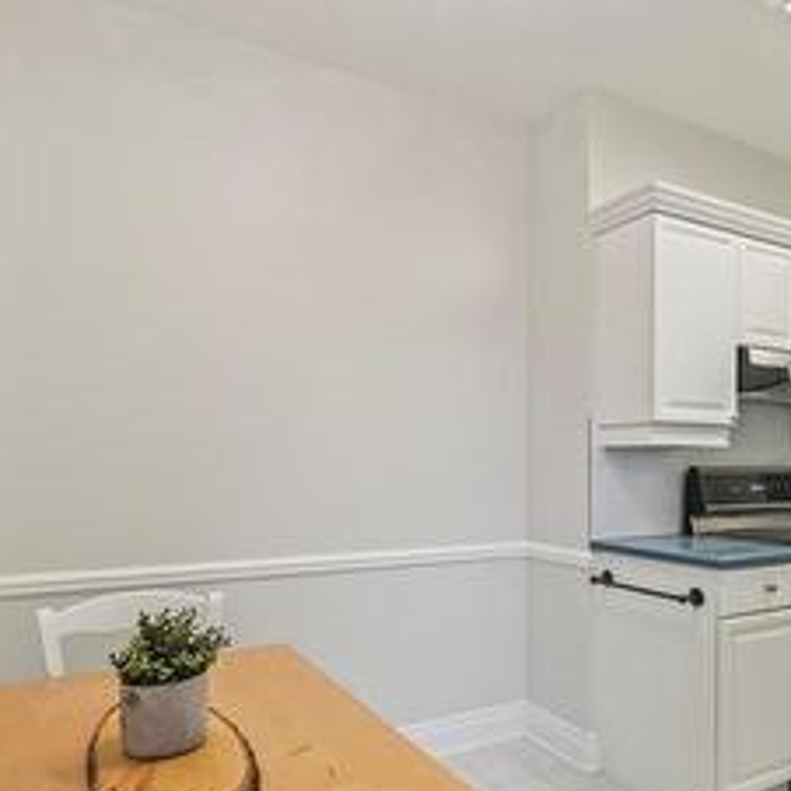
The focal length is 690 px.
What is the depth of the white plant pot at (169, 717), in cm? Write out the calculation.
Endpoints: (118, 717), (209, 717)
True size: about 13.9 cm
Apparent size = 209 - 118 = 91 px
Distance = focal length * true size / apparent size = 690 * 13.9 / 91 = 105.4 cm
